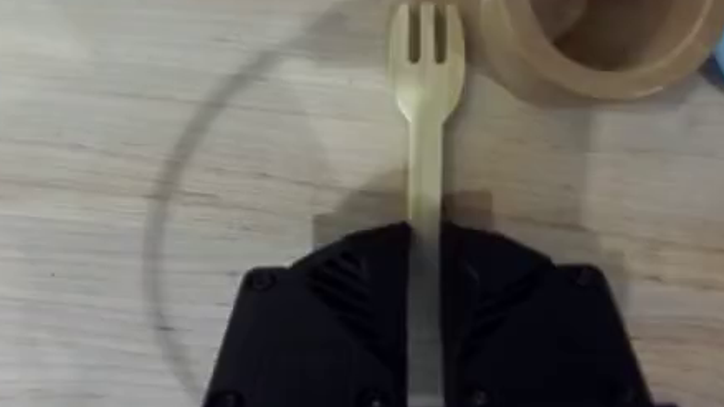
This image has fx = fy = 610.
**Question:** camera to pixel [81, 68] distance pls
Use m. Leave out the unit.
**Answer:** 0.21

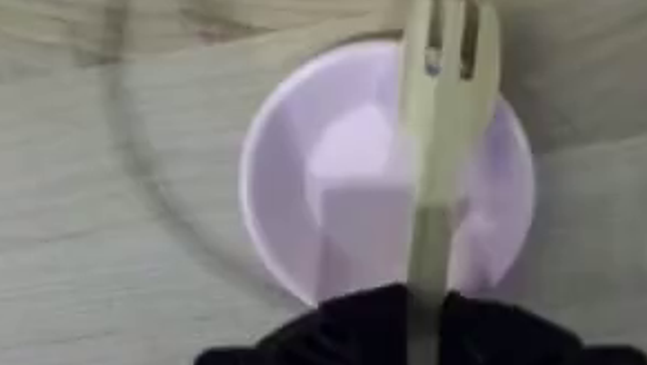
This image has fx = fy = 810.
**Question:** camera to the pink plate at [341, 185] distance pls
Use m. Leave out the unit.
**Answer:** 0.23

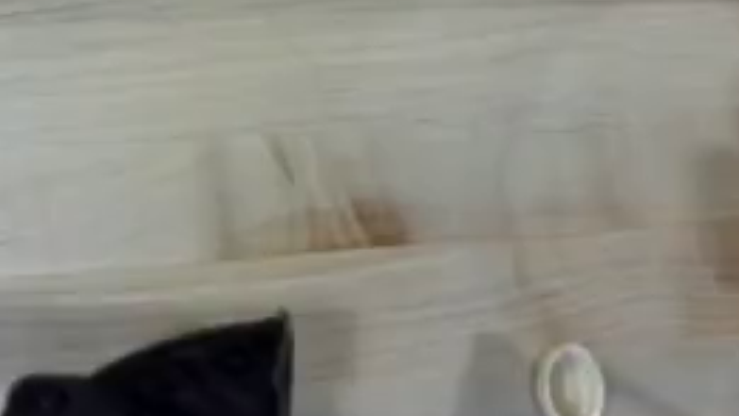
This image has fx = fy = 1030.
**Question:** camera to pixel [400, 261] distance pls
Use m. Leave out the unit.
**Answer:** 0.39

